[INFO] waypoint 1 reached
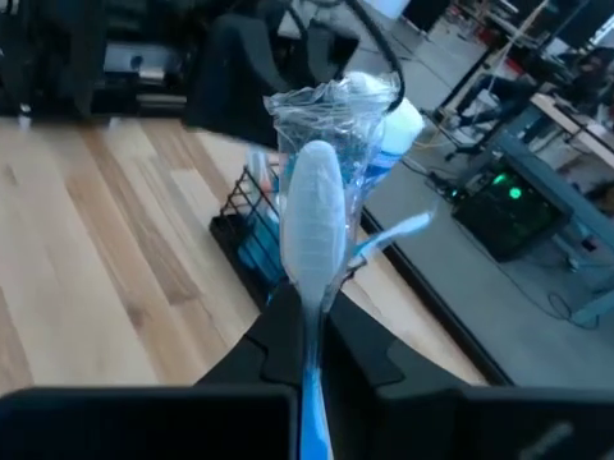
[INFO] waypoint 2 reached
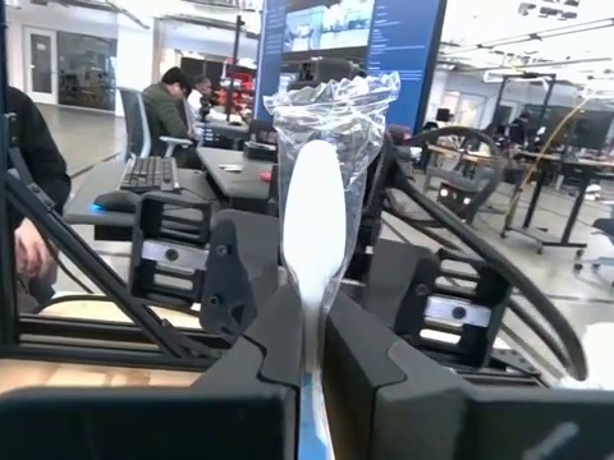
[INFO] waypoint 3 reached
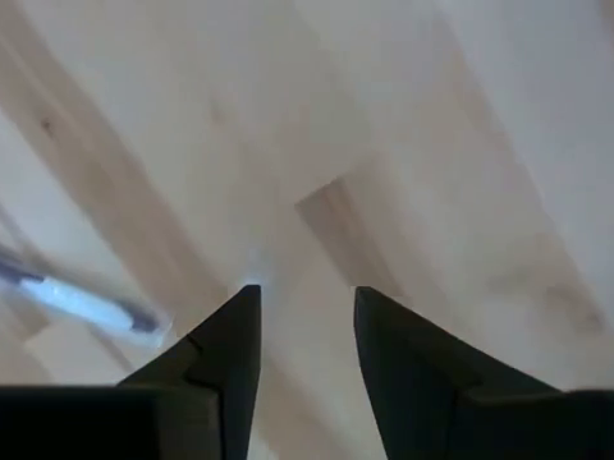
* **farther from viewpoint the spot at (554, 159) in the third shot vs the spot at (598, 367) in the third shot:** the spot at (598, 367) in the third shot
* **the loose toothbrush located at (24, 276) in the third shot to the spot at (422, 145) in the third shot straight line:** 0.20 meters
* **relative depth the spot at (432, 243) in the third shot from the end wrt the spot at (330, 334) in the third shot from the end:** 2.58 meters
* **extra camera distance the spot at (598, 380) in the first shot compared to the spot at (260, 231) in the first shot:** 2.13 meters
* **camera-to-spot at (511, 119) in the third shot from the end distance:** 3.29 meters
